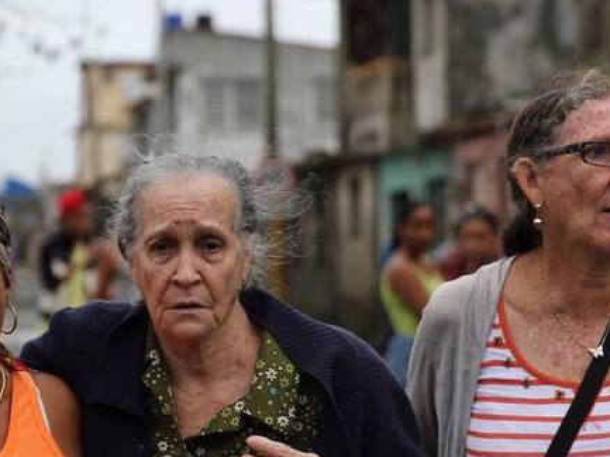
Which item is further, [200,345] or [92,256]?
[92,256]

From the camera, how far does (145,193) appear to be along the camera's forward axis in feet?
10.7

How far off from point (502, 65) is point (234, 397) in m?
23.2

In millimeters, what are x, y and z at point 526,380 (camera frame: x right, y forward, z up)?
(492, 3391, -340)

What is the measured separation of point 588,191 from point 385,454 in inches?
29.1

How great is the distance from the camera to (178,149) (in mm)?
3346

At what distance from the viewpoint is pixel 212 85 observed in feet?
163

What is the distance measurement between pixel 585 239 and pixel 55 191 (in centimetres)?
7682

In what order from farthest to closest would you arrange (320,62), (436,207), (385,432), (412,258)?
(320,62) > (436,207) > (412,258) > (385,432)

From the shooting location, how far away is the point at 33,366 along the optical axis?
330 cm

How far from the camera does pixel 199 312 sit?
10.3 feet

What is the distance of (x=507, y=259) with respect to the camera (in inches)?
145

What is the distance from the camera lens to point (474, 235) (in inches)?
353

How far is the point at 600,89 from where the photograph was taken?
3478 millimetres

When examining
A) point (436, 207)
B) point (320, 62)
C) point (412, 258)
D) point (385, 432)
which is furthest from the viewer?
point (320, 62)

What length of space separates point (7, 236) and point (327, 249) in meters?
30.5

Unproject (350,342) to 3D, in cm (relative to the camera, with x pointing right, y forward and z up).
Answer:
(10, 326, -25)

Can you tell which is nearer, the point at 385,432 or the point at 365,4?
the point at 385,432

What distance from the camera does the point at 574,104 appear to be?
3.46 meters

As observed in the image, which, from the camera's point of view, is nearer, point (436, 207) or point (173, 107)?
point (436, 207)

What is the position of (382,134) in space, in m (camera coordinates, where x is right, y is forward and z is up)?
(1.45, 28.59, 1.78)

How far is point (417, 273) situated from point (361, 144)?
2093cm

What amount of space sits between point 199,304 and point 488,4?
23185 mm
